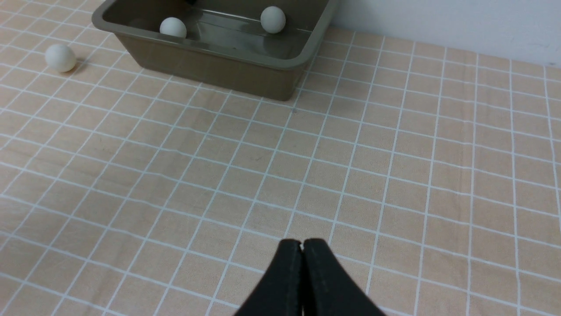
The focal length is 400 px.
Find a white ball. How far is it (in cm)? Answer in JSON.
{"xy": [273, 19], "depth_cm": 63.0}
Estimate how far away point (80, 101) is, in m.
0.566
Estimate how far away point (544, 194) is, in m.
0.468
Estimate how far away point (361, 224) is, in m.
0.446
